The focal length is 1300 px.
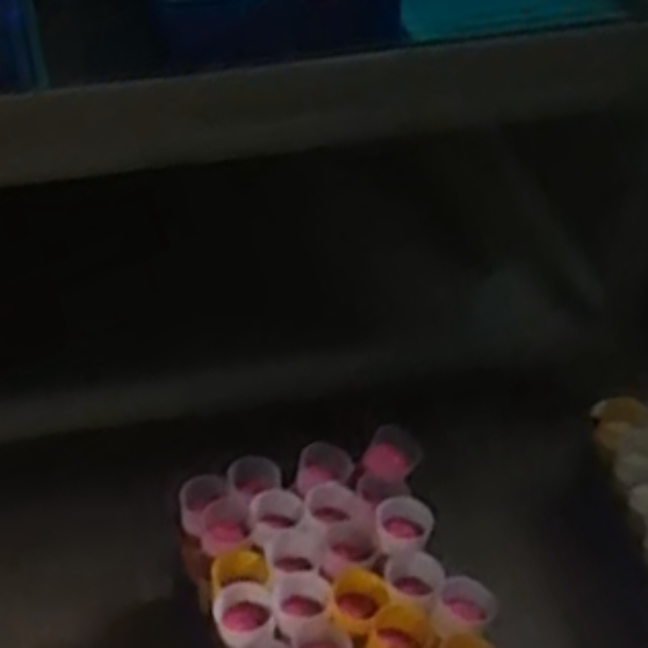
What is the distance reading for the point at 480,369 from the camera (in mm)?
1709

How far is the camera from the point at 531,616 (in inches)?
61.41

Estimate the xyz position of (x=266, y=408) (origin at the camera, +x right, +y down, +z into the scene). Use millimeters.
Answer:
(-77, 113, 1728)

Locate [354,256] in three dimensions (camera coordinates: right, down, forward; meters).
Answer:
(0.038, -0.084, 1.625)

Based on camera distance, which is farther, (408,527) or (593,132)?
(593,132)

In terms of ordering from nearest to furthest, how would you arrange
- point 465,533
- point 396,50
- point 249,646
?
point 249,646 → point 396,50 → point 465,533

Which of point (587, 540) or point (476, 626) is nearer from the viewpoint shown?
point (476, 626)

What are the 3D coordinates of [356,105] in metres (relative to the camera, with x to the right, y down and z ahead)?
(0.036, -0.245, 1.486)

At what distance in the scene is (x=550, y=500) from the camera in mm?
1629

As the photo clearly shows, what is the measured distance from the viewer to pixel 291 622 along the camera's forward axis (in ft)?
4.36

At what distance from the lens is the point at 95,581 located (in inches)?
62.43

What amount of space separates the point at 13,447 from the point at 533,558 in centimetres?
68.0

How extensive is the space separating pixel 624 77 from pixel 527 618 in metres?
0.65

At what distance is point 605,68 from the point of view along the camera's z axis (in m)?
1.54

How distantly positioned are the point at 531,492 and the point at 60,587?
1.980 feet

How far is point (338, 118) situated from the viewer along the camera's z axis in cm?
148.7

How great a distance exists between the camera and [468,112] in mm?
1537

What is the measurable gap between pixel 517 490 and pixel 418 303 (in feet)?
0.88

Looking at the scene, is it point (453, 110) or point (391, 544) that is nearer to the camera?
point (391, 544)

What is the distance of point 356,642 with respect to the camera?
51.66 inches

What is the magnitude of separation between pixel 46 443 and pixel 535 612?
660mm

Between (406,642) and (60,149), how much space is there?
632mm

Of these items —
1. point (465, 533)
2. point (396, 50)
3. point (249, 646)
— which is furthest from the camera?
point (465, 533)
